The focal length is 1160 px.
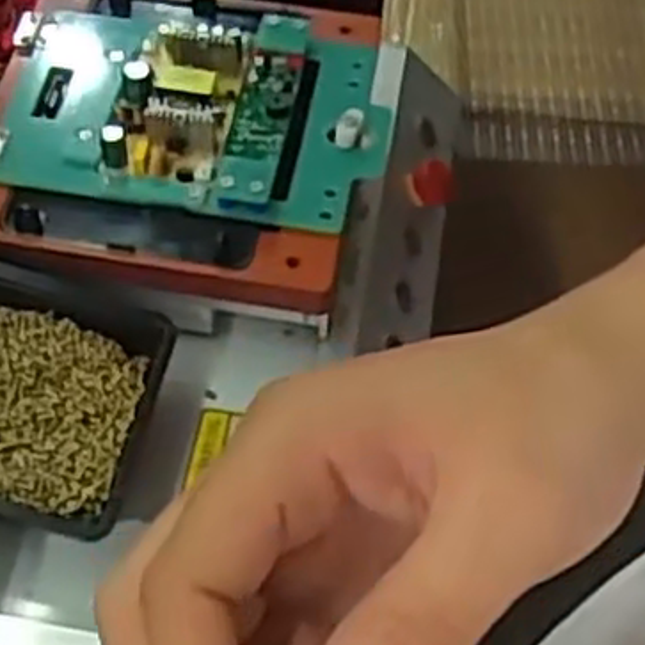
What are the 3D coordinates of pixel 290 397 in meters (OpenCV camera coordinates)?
(-0.007, 0.016, 0.245)

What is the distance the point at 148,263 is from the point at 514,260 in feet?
1.150

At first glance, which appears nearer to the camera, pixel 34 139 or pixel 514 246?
pixel 34 139

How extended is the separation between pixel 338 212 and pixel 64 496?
191 millimetres

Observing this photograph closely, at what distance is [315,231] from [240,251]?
38 mm

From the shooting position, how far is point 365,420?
240 mm

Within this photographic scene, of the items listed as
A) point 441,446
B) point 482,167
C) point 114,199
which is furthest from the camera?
point 482,167

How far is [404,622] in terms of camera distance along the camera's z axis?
224mm

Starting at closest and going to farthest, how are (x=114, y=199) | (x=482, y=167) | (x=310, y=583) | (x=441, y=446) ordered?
(x=441, y=446) < (x=310, y=583) < (x=114, y=199) < (x=482, y=167)

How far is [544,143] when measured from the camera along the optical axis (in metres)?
0.853

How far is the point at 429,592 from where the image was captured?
0.740 ft

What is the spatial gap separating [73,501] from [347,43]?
29.7cm

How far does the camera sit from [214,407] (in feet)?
1.935

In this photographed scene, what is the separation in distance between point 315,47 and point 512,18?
0.318 metres

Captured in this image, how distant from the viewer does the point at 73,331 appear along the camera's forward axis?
0.565 m

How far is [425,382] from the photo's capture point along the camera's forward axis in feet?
0.813

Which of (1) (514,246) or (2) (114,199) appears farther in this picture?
(1) (514,246)

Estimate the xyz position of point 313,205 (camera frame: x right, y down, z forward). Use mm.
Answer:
(-4, -59, 577)

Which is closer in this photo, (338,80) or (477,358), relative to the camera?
(477,358)

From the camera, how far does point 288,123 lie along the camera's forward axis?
1.984ft

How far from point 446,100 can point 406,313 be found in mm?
175

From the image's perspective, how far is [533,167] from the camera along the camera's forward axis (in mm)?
820

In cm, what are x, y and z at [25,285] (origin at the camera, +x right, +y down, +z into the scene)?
(-14.6, -1.8, 56.5)
